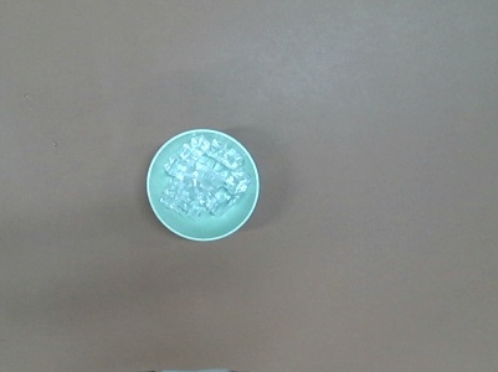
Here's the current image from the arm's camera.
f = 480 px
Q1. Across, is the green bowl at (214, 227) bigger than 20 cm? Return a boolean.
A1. false

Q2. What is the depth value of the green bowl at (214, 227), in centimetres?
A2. 59.3 cm from the camera.

